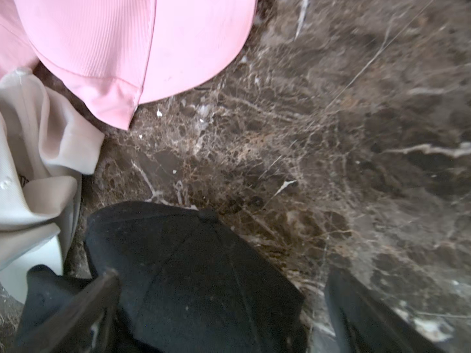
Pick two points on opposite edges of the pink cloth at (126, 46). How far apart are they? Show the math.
True size: about 17.2 cm
Opposite edges: (33, 46), (242, 46)
Size in pixels = 242 - 33 = 209 px
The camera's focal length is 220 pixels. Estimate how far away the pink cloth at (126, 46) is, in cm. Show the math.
Depth = focal length * true size / size in pixels = 220 * 17.2 / 209 = 18.1 cm
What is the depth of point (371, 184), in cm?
14.0
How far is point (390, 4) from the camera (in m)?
0.14
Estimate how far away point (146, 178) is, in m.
0.22
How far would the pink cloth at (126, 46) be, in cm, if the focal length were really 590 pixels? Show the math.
Depth = focal length * true size / size in pixels = 590 * 17.2 / 209 = 48.6 cm
